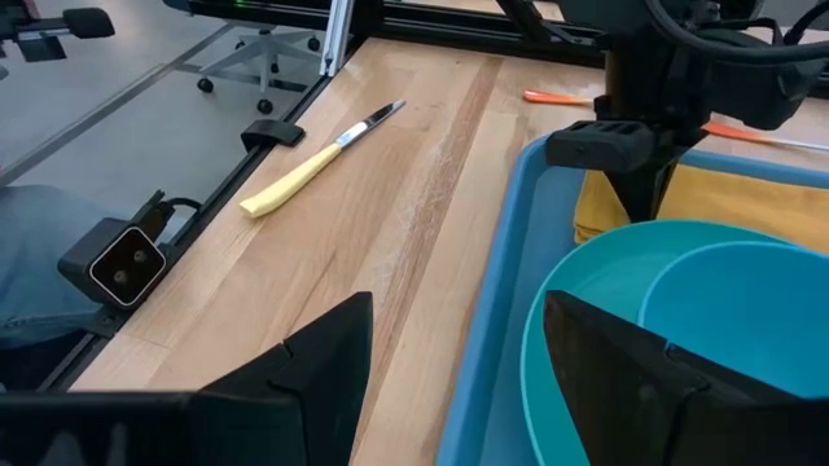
Prompt: How much more must the gripper move forward for its fingers to be level with the yellow napkin at <781, 209>? A rough figure will do. Spell it out.
Response: twenty-three centimetres

Prompt: From the jaws, how far left or right is the yellow napkin at <781, 209>? A rough figure will do. Spell it out.
Response: twenty-eight centimetres to the right

Prompt: What advance is still needed to bring the fingertips level with the knife at <261, 205>? A rough figure will do. Spell it out.
Response: twenty-three centimetres

Prompt: From the jaws, how far left or right is the knife at <261, 205>? A rough figure will do. Spell it out.
Response: fourteen centimetres to the left

